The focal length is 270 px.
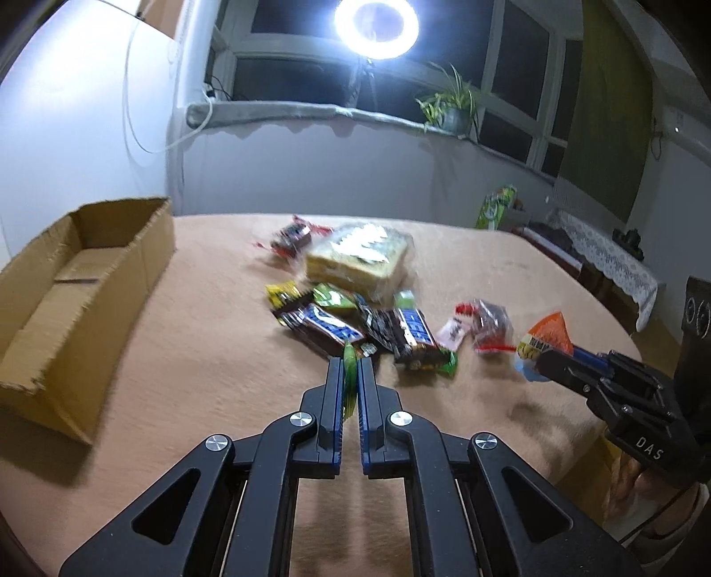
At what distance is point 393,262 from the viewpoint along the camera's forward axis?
27.2 cm

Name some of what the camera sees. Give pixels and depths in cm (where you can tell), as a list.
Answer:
- tan-covered table (200,364): 16.6 cm
- wrapped bread loaf (360,262): 25.9 cm
- open cardboard box (80,284)
- thin green packet (349,362): 12.1 cm

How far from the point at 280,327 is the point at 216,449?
152 millimetres

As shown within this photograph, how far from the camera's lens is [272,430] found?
0.073 metres

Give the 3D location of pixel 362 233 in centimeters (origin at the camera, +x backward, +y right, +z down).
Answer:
(-30.4, 1.4, -7.0)

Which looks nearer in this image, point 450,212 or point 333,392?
point 333,392

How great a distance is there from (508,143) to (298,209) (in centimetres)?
185.3

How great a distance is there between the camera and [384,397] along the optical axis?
9.3 cm

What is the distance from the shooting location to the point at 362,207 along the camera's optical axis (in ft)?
2.820

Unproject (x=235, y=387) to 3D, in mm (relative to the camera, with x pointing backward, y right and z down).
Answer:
(-159, -74, 60)

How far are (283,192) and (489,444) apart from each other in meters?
0.817

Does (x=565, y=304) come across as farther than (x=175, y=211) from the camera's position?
No

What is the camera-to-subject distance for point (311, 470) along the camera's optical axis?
0.066 meters

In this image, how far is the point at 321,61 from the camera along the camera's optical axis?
3.554ft

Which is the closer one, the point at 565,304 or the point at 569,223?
the point at 565,304

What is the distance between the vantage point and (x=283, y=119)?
634 millimetres

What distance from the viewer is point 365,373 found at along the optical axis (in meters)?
0.106

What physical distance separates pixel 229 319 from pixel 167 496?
0.577 ft
